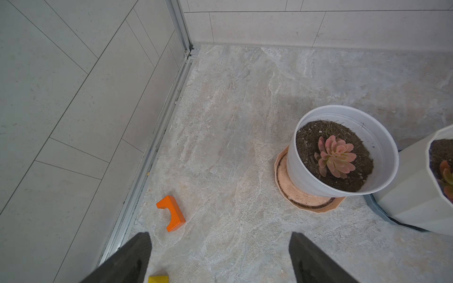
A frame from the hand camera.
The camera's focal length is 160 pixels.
[request] Robot, how far forward along the approach axis is the pink succulent at pixel (335, 157) from your fingertips?
A: 5.7 cm
B: 14.6 cm
C: 9.1 cm
D: 23.5 cm
[reply] B
[request] How far ahead of the fingertips, along the gripper's axis, is the orange block at pixel (169, 203)?
A: 4.1 cm
B: 35.6 cm
C: 8.4 cm
D: 17.3 cm
[reply] D
[request] Tell me whether the orange block at pixel (169, 203) sits left of the fingers.
A: No
B: Yes
[reply] B
[request] how far do I still have to push forward to be even with the white pot at pixel (376, 139)
A: 15.3 cm
B: 28.8 cm
[reply] A
[request] Left or right of the gripper: the white pot at pixel (376, 139)?
A: right
B: left
[reply] A
